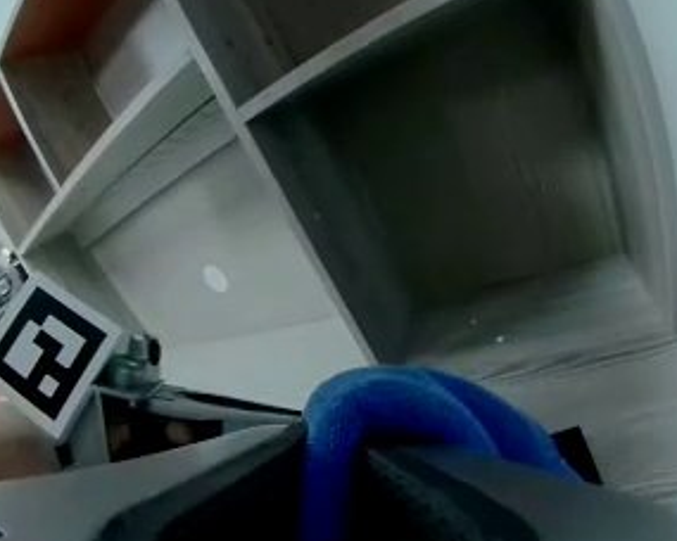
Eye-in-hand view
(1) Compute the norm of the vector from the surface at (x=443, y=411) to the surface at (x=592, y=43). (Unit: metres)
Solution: 0.258
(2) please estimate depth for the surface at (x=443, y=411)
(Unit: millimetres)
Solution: 99
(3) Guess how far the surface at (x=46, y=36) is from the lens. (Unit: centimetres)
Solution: 32.6
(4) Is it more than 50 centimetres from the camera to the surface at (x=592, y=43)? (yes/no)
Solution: no
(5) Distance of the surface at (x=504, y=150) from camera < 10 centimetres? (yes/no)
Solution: no
